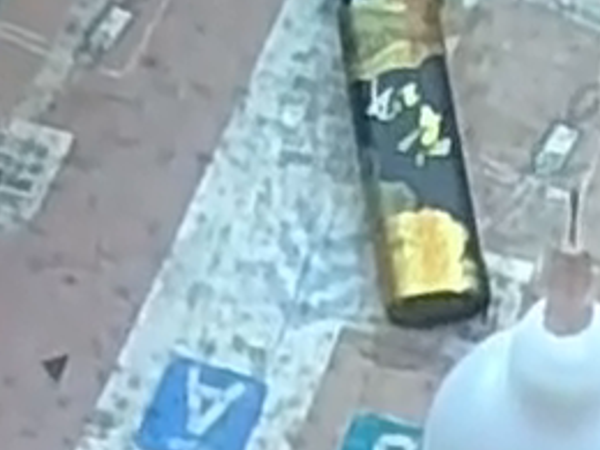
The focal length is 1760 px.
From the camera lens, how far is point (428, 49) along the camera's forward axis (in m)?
0.347

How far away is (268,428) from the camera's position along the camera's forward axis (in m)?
0.321

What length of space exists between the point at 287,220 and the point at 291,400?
3.8cm

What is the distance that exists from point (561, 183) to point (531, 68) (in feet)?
0.090

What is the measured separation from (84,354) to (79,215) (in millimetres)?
31

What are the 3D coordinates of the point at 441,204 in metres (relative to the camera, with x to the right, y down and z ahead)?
(0.026, -0.004, 0.329)

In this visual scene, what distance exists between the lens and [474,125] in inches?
13.65

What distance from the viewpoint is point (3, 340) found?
335 millimetres

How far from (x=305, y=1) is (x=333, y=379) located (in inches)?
3.39

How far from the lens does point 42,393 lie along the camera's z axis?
0.328m

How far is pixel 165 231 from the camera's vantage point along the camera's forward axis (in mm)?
343

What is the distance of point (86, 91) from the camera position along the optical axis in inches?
14.27

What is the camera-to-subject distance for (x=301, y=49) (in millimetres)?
362

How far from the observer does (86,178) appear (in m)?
0.352

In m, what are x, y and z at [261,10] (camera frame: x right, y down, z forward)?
(-0.008, -0.044, 0.368)

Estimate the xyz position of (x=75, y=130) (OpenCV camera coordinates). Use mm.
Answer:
(-45, -19, 358)
